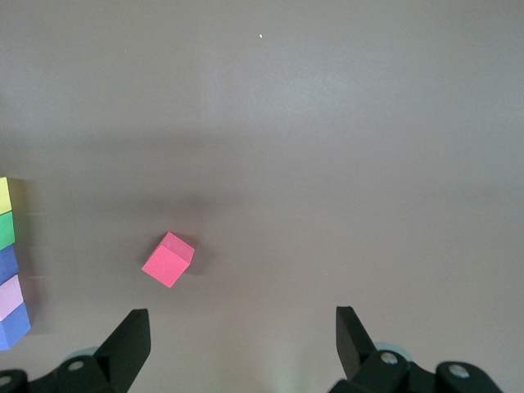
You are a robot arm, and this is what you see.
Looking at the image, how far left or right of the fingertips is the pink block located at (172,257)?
14.2 centimeters left.
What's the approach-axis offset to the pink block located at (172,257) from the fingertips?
37.0 centimeters.
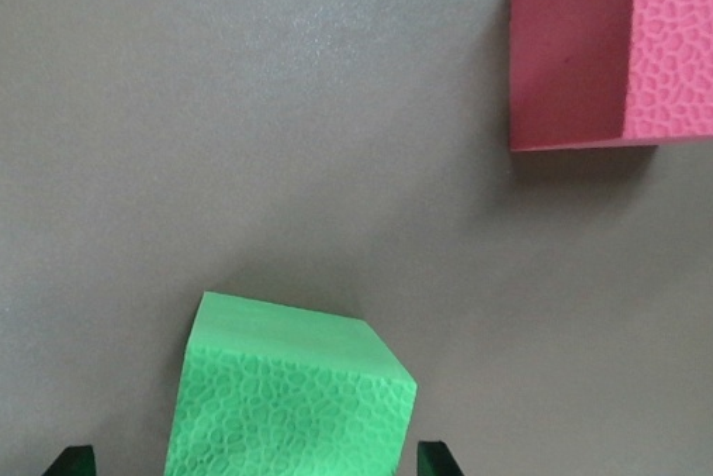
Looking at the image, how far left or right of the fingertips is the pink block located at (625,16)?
9.4 centimeters right.
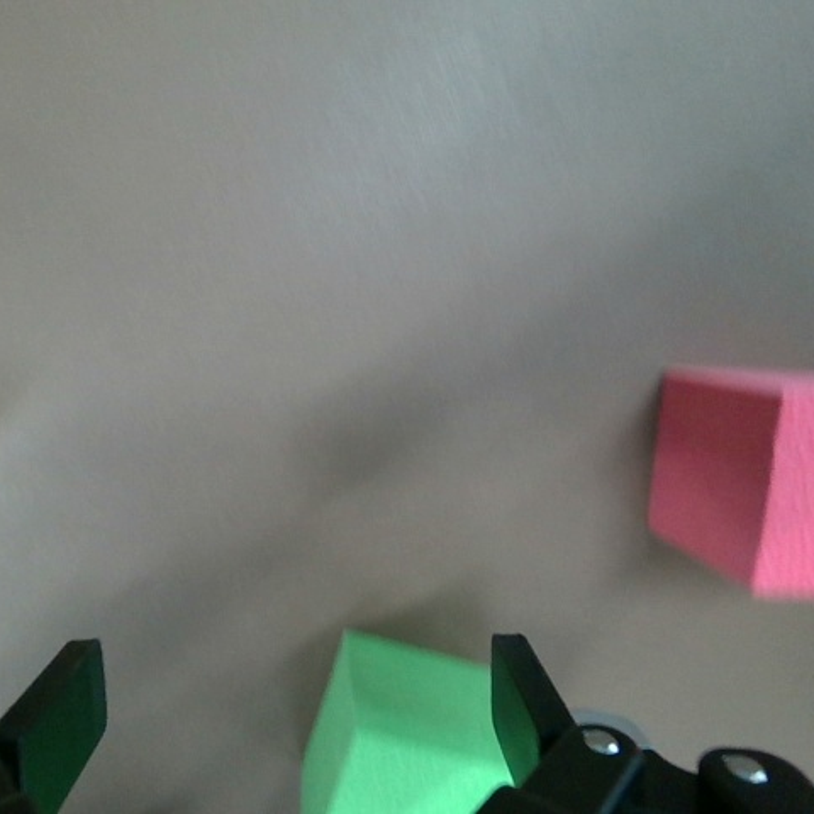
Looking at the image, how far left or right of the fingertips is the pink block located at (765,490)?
13.1 centimeters right.
